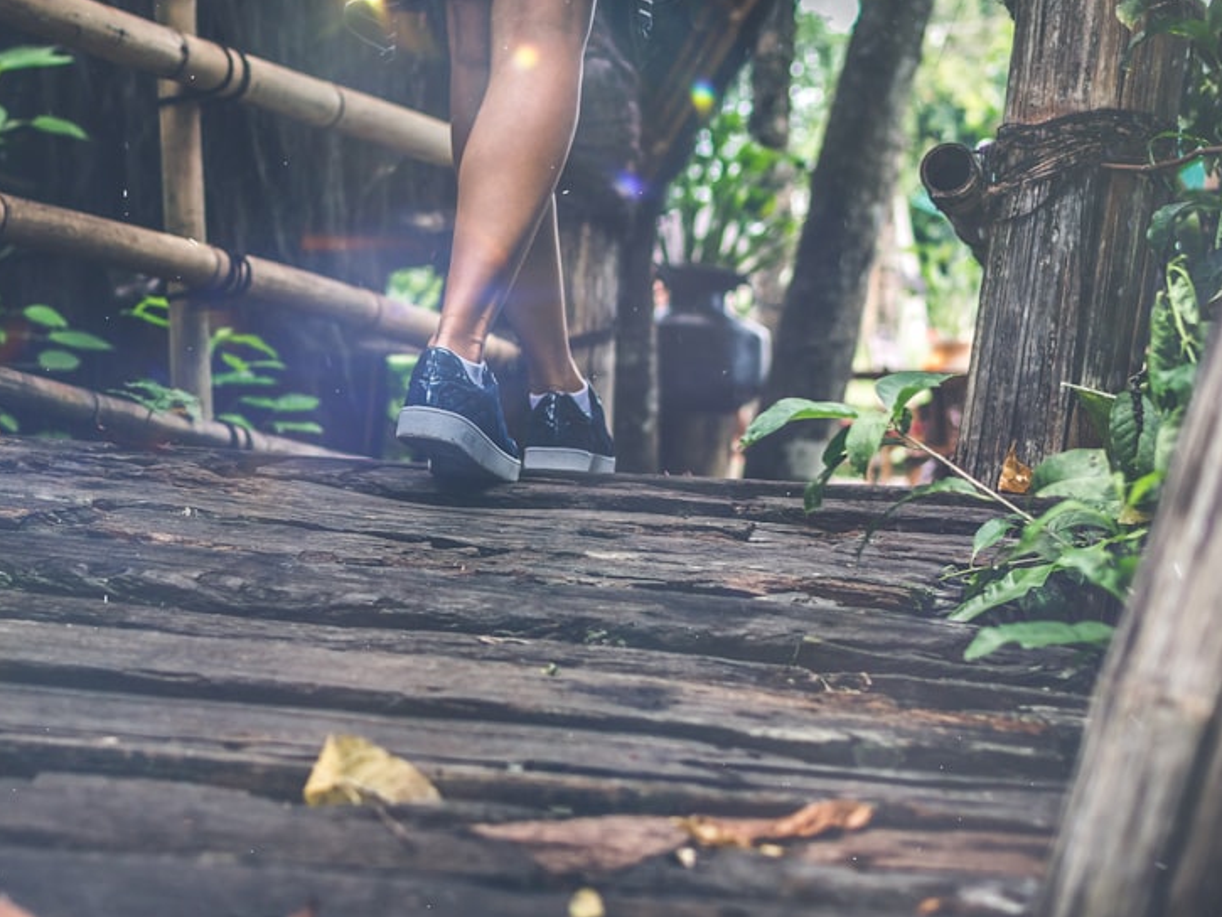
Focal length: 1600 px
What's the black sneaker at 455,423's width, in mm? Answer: around 87mm
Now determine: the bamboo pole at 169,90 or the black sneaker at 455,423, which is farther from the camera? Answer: the bamboo pole
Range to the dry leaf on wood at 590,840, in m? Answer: around 0.87m
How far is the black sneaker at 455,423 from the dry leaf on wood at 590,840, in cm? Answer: around 60cm
